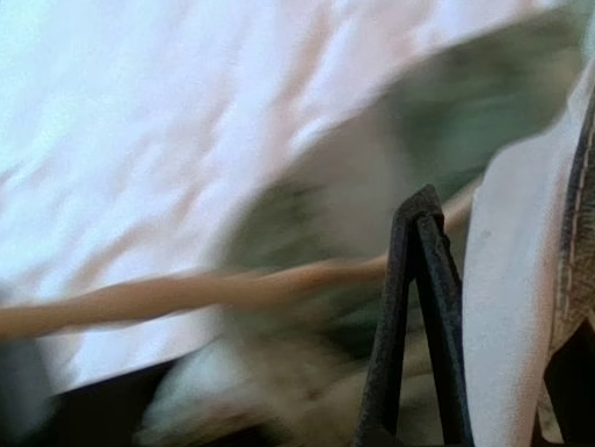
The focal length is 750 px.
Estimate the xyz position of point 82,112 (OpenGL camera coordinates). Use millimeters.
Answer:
(-167, 88, -623)

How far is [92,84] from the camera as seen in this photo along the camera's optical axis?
0.62 meters

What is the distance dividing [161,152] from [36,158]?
14.8cm

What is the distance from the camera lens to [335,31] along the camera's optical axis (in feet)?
1.56

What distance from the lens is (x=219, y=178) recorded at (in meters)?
0.53

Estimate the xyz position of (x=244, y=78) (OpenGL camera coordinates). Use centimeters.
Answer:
(-3.5, 9.8, -52.0)

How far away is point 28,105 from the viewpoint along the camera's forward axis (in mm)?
670

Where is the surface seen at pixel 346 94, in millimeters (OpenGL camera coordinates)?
(31, 80, -467)

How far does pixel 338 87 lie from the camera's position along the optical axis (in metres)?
0.47

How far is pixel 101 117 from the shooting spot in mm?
609

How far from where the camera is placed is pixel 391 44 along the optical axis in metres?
0.45

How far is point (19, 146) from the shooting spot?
0.67 metres

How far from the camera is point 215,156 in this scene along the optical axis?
0.53 metres
